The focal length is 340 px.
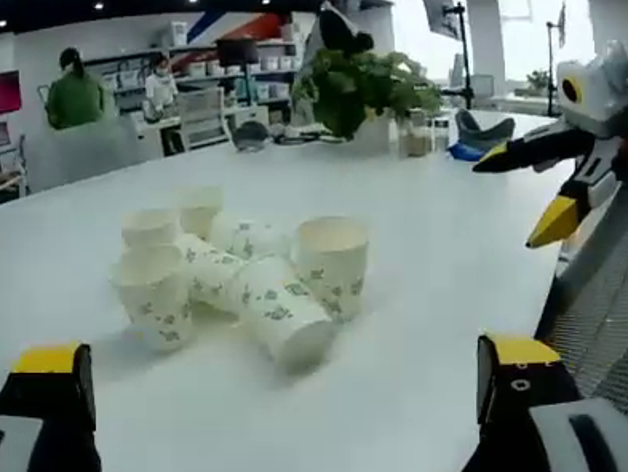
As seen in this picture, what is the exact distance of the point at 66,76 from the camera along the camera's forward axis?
1711mm

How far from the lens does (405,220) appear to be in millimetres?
512

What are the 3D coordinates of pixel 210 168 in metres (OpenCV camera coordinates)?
(-0.298, -0.190, 0.923)

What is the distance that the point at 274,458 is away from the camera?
0.619 ft

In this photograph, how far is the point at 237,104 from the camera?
3.959m

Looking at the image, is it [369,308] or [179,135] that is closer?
[369,308]

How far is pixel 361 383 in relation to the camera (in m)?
0.246

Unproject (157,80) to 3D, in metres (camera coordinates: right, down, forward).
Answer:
(-1.983, -1.932, 3.617)

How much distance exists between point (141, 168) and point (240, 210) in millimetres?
647

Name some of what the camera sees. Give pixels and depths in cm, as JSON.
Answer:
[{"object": "paper cups", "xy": [227, 276], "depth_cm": 30.9}, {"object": "white table", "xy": [403, 412], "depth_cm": 21.6}]

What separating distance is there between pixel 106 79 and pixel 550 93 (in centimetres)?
569.8

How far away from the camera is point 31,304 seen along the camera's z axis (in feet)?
1.058

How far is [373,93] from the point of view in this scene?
0.807 metres

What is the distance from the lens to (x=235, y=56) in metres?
3.832

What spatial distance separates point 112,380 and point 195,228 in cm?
21.5

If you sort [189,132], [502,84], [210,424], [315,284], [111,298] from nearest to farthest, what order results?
[210,424], [315,284], [111,298], [189,132], [502,84]

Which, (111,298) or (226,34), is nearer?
(111,298)

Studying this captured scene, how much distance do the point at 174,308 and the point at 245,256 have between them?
122 millimetres
